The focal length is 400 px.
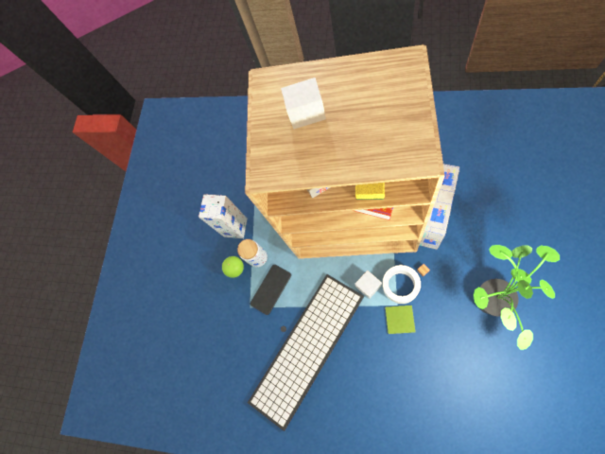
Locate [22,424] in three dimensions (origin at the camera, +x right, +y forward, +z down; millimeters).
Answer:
(-1573, 2232, 1106)

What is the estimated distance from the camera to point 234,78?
271.4cm

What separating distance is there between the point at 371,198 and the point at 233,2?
5.530 ft

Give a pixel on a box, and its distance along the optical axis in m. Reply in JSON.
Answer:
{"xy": [440, 209], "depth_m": 1.065}

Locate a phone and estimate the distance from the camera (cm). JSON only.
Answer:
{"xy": [270, 289], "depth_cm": 122.7}

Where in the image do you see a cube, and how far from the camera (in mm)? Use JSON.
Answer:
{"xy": [368, 284], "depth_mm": 1134}

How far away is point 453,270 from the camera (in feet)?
3.796

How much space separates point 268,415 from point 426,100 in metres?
0.905

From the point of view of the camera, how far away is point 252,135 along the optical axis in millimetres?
785

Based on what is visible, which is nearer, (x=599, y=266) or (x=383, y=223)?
(x=383, y=223)

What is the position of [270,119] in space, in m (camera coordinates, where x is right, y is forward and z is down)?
(-0.063, 0.789, -0.213)

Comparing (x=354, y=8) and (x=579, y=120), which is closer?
(x=579, y=120)

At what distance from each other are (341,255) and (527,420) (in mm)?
642

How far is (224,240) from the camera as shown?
51.79 inches

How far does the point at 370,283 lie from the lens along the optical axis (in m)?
1.134

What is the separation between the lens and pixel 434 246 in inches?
45.78

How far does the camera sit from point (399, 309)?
44.99 inches

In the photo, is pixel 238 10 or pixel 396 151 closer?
pixel 396 151

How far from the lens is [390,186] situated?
2.760 ft

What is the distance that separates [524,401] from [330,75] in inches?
37.06
